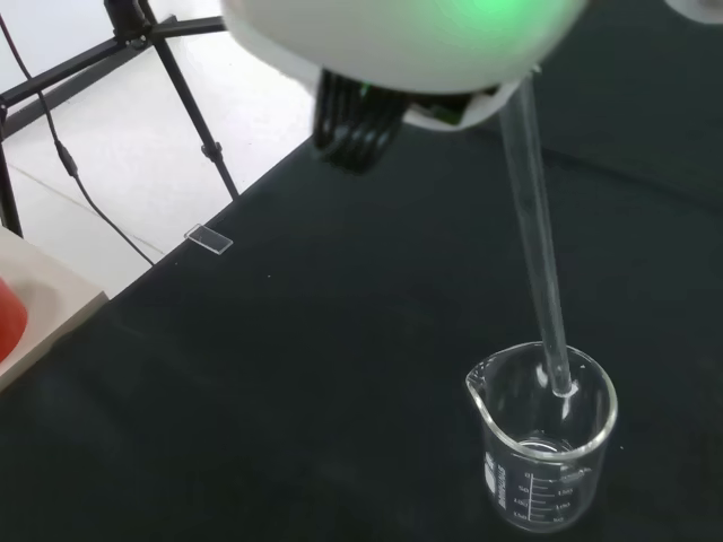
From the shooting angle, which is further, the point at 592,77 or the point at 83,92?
the point at 83,92

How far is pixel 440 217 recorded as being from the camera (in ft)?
1.954

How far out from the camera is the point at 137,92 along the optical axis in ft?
7.429

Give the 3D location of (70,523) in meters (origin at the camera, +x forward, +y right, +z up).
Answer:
(0.446, -0.188, -0.162)

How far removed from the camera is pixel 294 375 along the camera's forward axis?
0.502 meters

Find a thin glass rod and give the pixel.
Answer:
(537, 239)

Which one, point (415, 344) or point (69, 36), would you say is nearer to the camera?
point (415, 344)

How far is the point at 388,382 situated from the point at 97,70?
2.205m

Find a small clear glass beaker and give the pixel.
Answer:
[547, 448]

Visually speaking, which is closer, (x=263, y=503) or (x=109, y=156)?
(x=263, y=503)

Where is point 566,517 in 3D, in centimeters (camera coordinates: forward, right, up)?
(38.6, 11.2, -13.7)

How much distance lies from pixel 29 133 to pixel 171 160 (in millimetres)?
554

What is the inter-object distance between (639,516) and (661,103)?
1.371ft

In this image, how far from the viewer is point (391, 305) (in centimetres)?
53.5

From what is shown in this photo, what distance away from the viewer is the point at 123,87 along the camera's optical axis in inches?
90.49

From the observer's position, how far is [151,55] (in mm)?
2425

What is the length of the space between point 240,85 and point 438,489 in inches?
76.57

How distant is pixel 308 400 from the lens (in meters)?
0.485

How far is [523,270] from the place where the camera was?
1.775 ft
